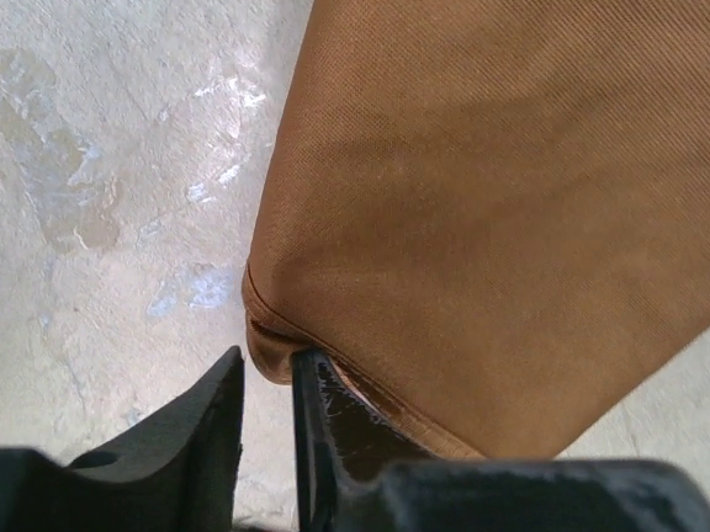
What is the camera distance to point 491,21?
92 mm

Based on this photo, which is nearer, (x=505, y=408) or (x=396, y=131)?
(x=396, y=131)

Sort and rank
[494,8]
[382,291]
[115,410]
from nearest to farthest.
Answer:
[494,8]
[382,291]
[115,410]

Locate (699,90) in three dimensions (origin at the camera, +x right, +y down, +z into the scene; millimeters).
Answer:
(60, -31, 99)

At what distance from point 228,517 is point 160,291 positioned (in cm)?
8.4

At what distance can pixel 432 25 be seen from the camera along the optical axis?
0.303ft

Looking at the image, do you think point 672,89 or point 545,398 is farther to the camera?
point 545,398

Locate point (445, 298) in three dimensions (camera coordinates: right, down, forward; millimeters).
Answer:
(20, 7, 122)

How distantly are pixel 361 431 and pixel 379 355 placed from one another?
4.1 centimetres

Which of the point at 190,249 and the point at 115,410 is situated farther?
the point at 115,410

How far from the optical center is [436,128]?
102 mm

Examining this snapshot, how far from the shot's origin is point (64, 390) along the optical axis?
0.602 feet

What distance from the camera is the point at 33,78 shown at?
122mm

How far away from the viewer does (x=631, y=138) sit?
10.4 centimetres

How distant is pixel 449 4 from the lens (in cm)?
9.1

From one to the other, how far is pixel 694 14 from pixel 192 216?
11.6 cm

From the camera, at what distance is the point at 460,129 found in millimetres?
103

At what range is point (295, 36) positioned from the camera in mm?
117

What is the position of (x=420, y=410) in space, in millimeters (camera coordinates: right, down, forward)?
(16, 37, 136)

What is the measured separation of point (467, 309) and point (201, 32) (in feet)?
0.286

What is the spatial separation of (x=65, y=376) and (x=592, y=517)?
7.42 inches

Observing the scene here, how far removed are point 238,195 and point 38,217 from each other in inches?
2.37

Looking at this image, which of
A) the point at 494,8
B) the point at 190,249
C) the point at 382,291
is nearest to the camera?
the point at 494,8
